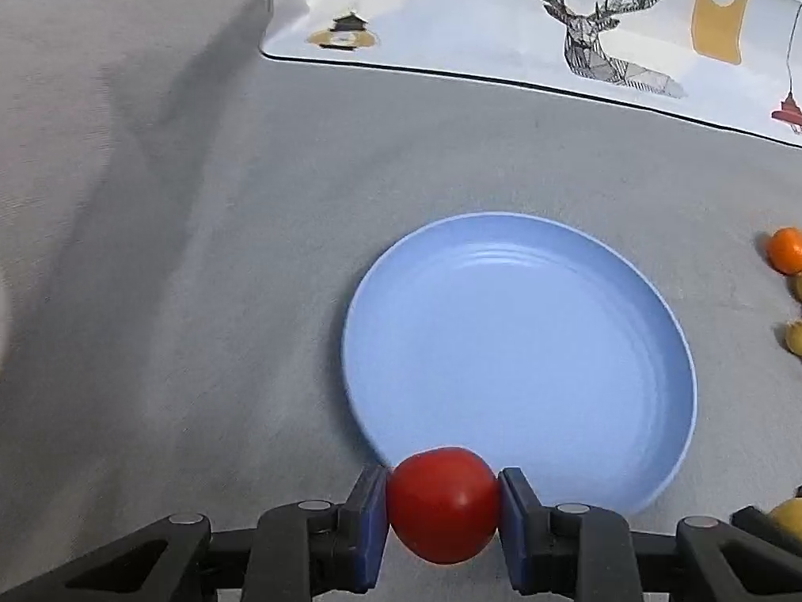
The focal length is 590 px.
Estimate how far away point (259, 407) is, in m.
0.294
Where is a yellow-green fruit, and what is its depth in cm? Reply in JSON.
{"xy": [800, 515], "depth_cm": 16.8}
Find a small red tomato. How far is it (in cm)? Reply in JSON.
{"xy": [443, 493], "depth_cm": 13.0}
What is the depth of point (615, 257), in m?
0.354
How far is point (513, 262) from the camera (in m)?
0.360
